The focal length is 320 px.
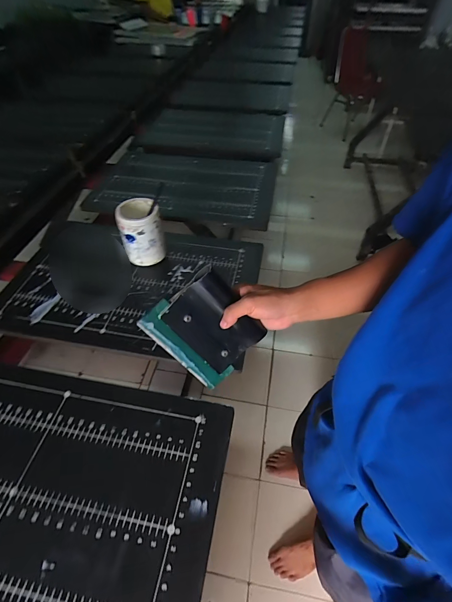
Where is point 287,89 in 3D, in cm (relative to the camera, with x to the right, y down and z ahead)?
(41.1, -141.6, 210.7)

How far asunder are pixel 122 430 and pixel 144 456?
0.06 metres

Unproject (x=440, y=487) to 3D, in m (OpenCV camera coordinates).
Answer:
(0.186, 0.161, 0.272)

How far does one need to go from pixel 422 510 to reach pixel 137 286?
26.41 inches

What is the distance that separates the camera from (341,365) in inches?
16.00

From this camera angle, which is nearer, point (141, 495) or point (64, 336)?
point (141, 495)

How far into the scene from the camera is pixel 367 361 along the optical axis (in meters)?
0.37

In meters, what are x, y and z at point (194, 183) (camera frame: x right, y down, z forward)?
(-0.107, -0.406, 1.086)

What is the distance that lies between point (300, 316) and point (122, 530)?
40.0 centimetres

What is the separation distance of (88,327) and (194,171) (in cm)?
71.9

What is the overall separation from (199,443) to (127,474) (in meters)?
0.12

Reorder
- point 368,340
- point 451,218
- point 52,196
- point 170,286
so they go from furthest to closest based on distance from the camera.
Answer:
point 52,196 → point 170,286 → point 368,340 → point 451,218

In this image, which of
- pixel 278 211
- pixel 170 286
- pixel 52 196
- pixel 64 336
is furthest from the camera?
pixel 278 211

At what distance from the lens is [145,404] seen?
1.889 feet

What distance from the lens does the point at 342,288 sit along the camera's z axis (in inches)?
17.85

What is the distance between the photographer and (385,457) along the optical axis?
0.33 m

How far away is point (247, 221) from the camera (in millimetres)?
974

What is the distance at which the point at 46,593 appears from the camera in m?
0.41

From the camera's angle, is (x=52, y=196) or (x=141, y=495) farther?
(x=52, y=196)

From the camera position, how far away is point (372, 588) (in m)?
0.44

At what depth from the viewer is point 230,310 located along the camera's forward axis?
1.463ft

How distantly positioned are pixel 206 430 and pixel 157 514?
5.46 inches

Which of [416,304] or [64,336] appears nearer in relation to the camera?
[416,304]
